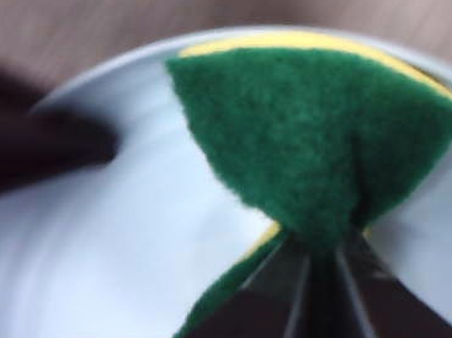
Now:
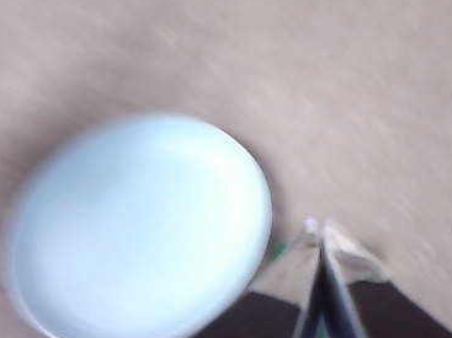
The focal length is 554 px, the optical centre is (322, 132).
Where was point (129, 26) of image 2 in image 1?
out of view
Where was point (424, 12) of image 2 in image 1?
out of view
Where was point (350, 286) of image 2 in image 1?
on the gripper
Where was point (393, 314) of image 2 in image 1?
on the gripper
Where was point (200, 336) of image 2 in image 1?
on the gripper
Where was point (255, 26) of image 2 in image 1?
out of view
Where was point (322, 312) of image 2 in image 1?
on the gripper
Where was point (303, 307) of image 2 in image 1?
on the gripper
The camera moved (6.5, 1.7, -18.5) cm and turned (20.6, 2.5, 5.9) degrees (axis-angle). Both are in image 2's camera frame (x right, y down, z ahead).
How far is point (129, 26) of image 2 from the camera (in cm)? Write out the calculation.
In image 1: out of view, so can't triangulate
Depth ≈ 60.4 cm
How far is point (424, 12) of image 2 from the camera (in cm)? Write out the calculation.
In image 1: out of view, so can't triangulate
Depth ≈ 59.4 cm
